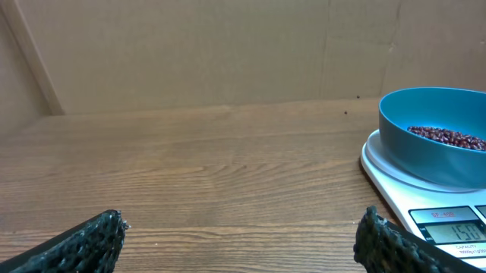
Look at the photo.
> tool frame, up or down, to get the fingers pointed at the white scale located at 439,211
down
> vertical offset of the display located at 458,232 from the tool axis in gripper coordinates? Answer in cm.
down 12.5 centimetres
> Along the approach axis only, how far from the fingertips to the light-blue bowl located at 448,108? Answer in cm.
26.6 centimetres
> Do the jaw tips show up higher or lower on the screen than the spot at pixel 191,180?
lower
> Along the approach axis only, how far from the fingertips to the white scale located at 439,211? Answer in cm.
13.5 centimetres
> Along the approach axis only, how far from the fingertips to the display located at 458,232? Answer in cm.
11.1 centimetres
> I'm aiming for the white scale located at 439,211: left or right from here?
right
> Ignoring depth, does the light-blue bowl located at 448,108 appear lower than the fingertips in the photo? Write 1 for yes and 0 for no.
0
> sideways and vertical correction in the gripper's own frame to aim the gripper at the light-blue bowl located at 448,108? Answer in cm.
right 29.6 centimetres, down 4.6 centimetres
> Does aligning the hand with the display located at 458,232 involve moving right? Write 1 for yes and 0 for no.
1
